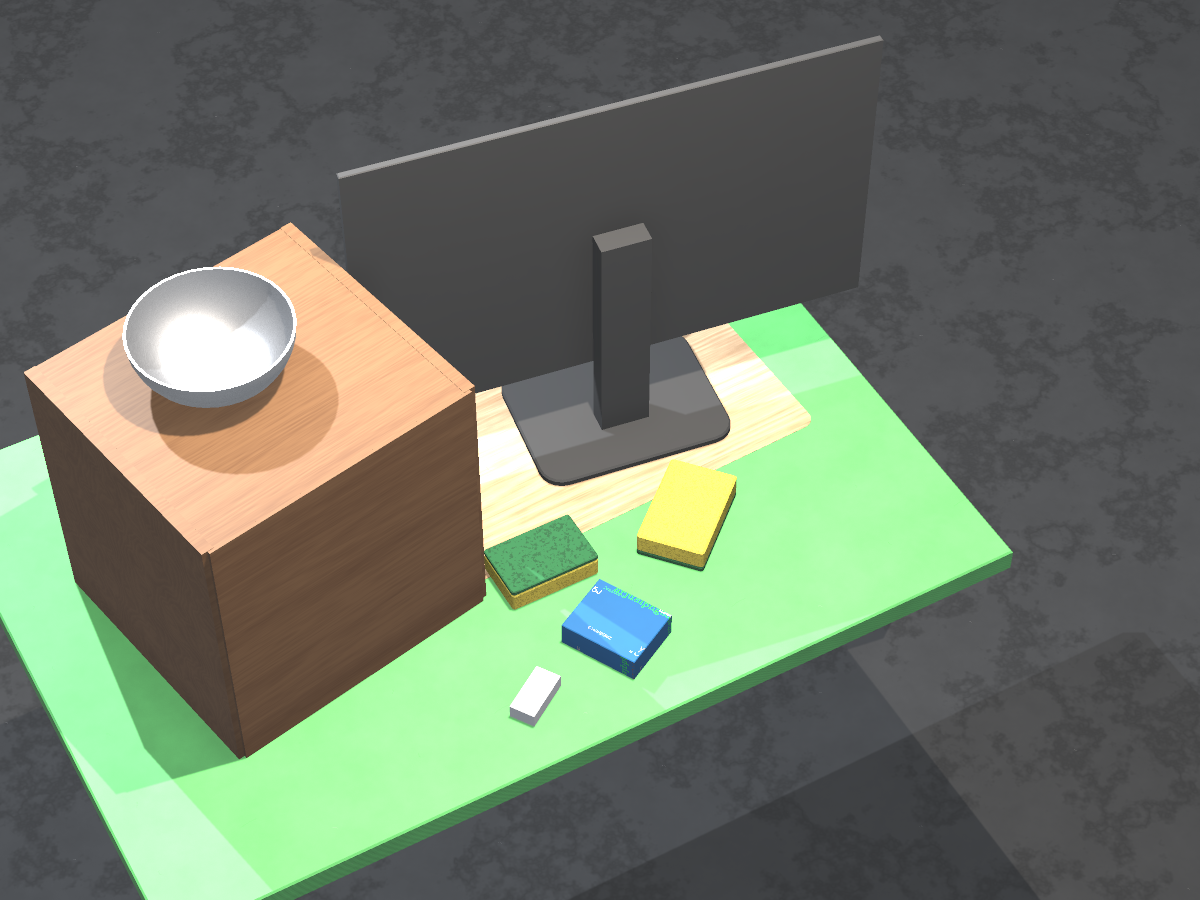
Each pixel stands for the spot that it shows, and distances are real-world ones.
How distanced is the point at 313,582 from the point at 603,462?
1.483 feet

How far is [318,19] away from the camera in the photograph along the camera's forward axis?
15.497ft

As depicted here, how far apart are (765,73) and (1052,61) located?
7.133ft

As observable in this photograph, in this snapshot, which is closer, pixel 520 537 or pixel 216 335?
pixel 216 335

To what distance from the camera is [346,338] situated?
251.7 centimetres

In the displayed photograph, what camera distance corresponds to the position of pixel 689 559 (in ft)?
8.949

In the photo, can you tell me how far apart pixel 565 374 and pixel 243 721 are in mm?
590

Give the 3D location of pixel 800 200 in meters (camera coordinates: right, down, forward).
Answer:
(0.209, -0.260, 2.743)

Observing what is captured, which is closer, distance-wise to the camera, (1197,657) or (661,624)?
(661,624)

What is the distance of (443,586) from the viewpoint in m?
2.643

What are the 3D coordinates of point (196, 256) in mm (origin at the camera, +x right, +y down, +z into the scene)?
(-664, -318, 4327)

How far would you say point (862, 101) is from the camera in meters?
2.669

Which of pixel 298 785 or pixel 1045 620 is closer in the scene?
pixel 298 785

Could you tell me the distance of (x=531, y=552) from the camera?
2716mm

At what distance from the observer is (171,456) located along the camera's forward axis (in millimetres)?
2419

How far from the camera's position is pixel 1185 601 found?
3851 mm

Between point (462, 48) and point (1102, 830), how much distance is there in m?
1.884
